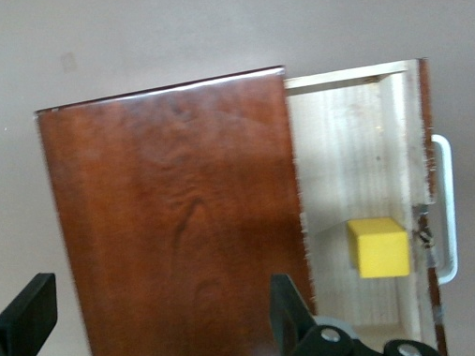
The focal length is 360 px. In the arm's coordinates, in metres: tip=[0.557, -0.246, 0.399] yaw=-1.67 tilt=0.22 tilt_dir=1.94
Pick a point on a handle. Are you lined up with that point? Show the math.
Handle: pixel (449, 272)
Spot straight below the gripper: (214, 171)
Offset right in the image ≈ 0.251 m
Offset up in the image ≈ -0.125 m
Image right, in the arm's axes = (cos(yaw), sin(yaw)) = (cos(-1.67), sin(-1.67)) = (-0.099, -0.995)
Image up, in the arm's axes = (-sin(yaw), cos(yaw)) = (0.995, -0.099)
Move = offset right * image right + offset up * image up = 0.251 * (-0.099, -0.995) + (-0.125) * (0.995, -0.099) = (-0.149, -0.237) m
New position = tip + move = (0.557, -0.246) + (-0.149, -0.237) = (0.408, -0.483) m
Distance to move = sqrt((-0.149)^2 + (-0.237)^2) = 0.280 m
Lined up (within 0.02 m)? 0.280 >= 0.02, so no
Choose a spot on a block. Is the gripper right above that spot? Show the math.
Block: pixel (378, 240)
Spot straight below the gripper: (214, 171)
Offset right in the image ≈ 0.167 m
Offset up in the image ≈ -0.081 m
Image right, in the arm's axes = (cos(yaw), sin(yaw)) = (cos(-1.67), sin(-1.67)) = (-0.099, -0.995)
Image up, in the arm's axes = (-sin(yaw), cos(yaw)) = (0.995, -0.099)
Move = offset right * image right + offset up * image up = 0.167 * (-0.099, -0.995) + (-0.081) * (0.995, -0.099) = (-0.097, -0.158) m
New position = tip + move = (0.557, -0.246) + (-0.097, -0.158) = (0.460, -0.404) m
Distance to move = sqrt((-0.097)^2 + (-0.158)^2) = 0.185 m
Lined up (within 0.02 m)? 0.185 >= 0.02, so no
